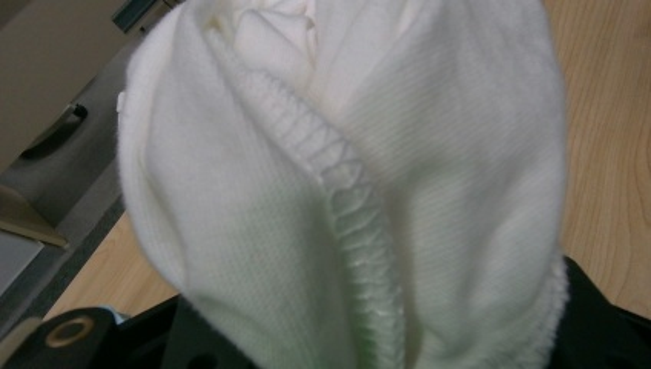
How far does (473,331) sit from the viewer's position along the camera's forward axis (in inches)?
2.38

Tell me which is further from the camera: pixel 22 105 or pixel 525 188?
pixel 22 105

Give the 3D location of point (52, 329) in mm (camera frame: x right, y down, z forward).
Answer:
(-51, 27, 62)

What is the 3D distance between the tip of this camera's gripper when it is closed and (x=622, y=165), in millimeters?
248

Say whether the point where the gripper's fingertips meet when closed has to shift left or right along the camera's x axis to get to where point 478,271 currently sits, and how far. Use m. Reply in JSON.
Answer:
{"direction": "right", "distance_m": 0.018}

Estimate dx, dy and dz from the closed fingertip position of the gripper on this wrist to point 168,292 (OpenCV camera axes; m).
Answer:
(-0.163, 0.097, 0.209)

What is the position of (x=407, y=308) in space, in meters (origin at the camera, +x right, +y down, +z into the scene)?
(0.015, 0.022, 0.060)

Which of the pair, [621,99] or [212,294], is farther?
[621,99]

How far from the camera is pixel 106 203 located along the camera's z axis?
1324 mm

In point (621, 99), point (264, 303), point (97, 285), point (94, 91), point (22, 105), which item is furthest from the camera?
point (94, 91)

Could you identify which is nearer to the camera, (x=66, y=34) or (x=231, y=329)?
(x=231, y=329)

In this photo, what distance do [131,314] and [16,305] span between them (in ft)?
4.304

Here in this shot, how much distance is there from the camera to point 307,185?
53mm

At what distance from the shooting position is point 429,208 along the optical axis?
5.9 centimetres

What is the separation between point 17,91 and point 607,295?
1446 mm

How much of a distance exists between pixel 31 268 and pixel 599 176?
5.513 feet

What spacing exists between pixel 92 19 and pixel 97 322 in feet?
4.568

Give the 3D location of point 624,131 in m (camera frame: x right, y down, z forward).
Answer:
(0.230, -0.041, 0.255)

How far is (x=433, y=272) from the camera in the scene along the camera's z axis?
6.0 cm

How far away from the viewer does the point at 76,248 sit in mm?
1263

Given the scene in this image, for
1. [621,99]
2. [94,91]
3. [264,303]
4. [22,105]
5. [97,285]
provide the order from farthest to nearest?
[94,91]
[22,105]
[97,285]
[621,99]
[264,303]

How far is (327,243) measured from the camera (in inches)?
2.19

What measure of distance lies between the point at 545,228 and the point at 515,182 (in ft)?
0.034

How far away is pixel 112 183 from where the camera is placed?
4.495 ft

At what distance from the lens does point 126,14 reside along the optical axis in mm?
1172

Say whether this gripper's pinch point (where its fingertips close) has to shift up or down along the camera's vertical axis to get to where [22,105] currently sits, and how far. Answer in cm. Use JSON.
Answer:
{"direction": "up", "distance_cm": 26.1}

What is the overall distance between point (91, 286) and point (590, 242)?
46.2cm
